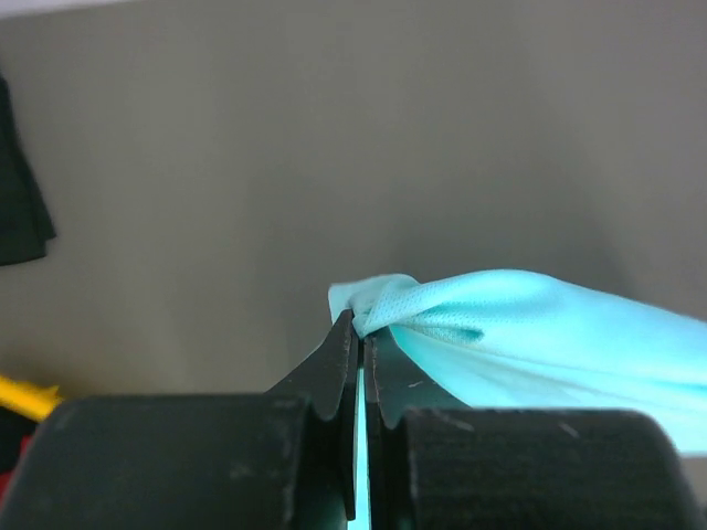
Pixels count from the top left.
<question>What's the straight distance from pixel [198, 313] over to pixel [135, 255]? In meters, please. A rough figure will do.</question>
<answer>roughly 0.08 meters</answer>
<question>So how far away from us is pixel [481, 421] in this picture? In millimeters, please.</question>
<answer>Looks like 33 millimeters.</answer>
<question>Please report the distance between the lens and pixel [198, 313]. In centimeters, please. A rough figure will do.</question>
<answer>Roughly 43 centimeters.</answer>
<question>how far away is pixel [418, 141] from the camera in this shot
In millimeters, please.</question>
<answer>Roughly 484 millimeters from the viewpoint.</answer>
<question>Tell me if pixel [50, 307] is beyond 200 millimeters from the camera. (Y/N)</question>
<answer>Y</answer>
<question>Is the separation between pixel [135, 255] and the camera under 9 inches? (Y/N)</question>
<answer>N</answer>
